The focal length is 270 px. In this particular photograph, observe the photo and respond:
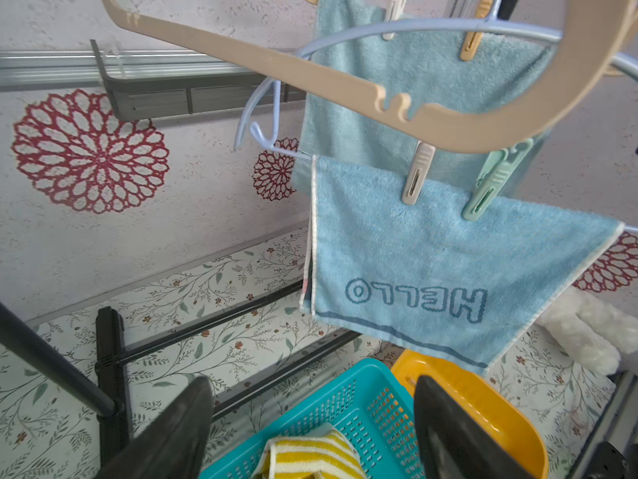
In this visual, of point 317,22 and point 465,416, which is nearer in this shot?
point 465,416

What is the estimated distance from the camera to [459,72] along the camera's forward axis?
0.284 metres

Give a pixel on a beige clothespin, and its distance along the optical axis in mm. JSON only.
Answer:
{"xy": [416, 174], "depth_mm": 247}

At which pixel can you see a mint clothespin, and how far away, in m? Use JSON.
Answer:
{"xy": [491, 183], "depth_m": 0.228}

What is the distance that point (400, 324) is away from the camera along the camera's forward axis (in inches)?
14.96

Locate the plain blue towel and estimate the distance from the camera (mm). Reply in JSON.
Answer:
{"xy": [431, 74], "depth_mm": 300}

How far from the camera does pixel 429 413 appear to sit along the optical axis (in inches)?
3.01

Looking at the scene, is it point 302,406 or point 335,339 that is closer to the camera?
point 302,406

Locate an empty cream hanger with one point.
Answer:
(470, 128)

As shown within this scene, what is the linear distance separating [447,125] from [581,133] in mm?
666

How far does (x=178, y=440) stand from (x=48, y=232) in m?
0.637

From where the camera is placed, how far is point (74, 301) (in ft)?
1.821

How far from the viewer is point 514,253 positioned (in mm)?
266

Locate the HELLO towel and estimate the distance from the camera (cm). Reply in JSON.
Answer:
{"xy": [428, 258], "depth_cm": 30.5}

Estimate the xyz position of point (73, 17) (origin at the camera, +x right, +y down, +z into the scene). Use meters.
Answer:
(-0.320, -0.272, 0.343)

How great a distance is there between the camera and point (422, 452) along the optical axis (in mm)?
83

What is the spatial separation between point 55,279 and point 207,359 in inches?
14.31

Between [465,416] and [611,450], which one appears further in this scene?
[611,450]

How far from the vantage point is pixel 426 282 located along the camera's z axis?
0.328m

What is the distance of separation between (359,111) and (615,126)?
0.672 m

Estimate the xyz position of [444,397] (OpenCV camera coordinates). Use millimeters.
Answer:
(36, 43, 78)

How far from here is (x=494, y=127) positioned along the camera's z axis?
0.380 ft
